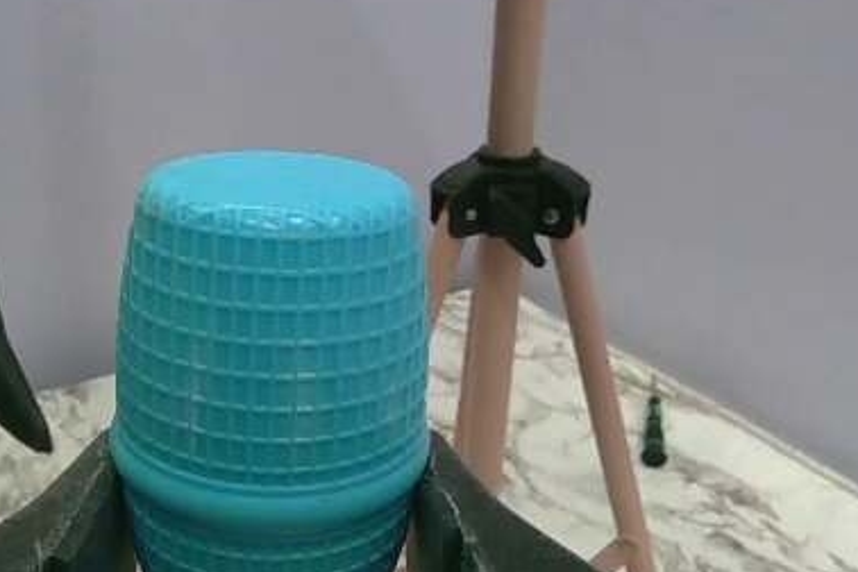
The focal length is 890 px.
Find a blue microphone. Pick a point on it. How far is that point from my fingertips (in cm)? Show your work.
Where the fingertips would meet: pixel (287, 452), depth ≈ 14.9 cm
Blue microphone: pixel (273, 443), depth ≈ 10.5 cm
Ahead = object depth - fingertip depth = 10.5 - 14.9 = -4.4 cm
Right of the fingertips ≈ 0.0 cm
Down from the fingertips ≈ -0.7 cm
Straight-line distance = √(ahead² + right² + down²) = √((-4.4)² + 0.0² + (-0.7)²) = 4.5 cm
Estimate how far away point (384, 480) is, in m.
0.11
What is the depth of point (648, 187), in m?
0.80
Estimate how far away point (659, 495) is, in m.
0.66
